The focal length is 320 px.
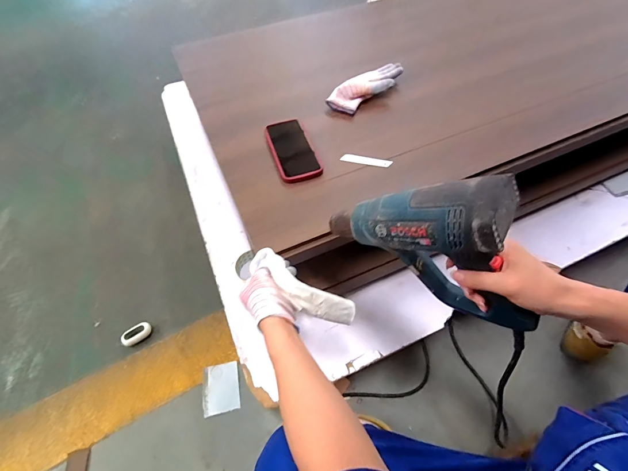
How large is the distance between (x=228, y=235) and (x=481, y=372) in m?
0.73

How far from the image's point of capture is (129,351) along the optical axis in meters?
0.85

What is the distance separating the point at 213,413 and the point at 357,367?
37.8 centimetres

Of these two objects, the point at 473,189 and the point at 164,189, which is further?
the point at 164,189

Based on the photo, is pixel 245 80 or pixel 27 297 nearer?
pixel 245 80

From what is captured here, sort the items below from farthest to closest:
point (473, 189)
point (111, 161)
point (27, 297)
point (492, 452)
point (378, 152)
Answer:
point (111, 161) → point (27, 297) → point (492, 452) → point (378, 152) → point (473, 189)

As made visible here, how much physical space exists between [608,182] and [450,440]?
83.2 centimetres

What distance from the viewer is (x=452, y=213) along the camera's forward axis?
1.023 feet

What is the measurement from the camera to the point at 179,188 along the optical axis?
1200 mm

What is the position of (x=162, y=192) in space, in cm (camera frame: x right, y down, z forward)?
(-55.4, -15.7, 117.3)

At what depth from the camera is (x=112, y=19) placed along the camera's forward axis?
2.16 metres

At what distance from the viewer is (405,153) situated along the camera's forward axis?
660 mm

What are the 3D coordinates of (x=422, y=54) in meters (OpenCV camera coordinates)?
(0.279, -0.466, 0.827)

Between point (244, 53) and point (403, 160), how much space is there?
0.57 m

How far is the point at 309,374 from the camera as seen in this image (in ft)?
1.21

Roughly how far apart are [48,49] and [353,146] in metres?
2.49

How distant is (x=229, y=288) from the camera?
741mm

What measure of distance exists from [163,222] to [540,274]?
1.11m

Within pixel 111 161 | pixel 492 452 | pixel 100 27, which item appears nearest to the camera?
pixel 492 452

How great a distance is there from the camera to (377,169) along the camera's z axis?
632 mm

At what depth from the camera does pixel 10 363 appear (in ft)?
2.90

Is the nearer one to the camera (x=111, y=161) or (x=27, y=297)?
(x=27, y=297)

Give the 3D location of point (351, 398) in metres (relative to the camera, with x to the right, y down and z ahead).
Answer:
(0.092, 0.399, 0.786)
